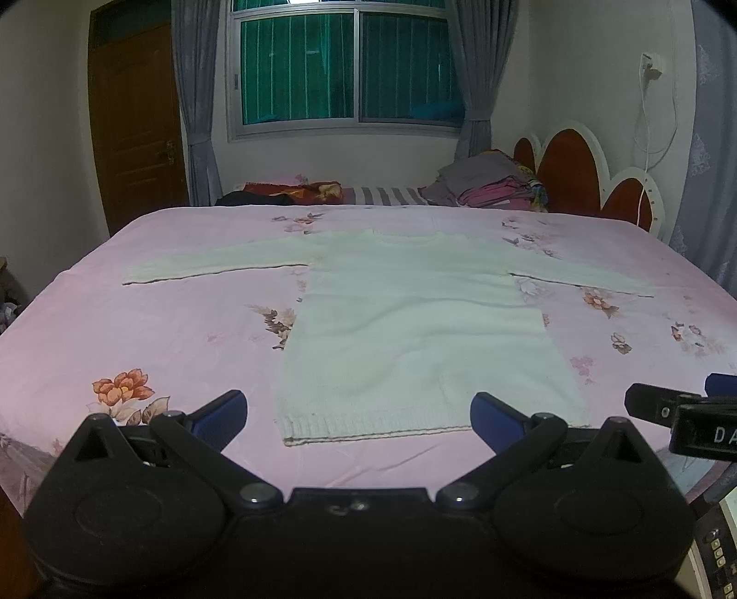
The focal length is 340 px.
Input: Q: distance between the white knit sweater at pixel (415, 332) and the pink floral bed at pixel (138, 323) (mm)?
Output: 411 millimeters.
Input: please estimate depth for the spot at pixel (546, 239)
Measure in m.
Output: 0.780 meters.
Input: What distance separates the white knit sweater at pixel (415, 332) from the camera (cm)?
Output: 44.7 centimeters.
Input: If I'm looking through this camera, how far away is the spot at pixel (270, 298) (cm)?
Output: 51.7 centimeters.
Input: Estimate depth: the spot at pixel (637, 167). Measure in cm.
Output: 104.3 centimeters.
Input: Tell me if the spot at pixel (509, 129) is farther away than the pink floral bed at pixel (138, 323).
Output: Yes.
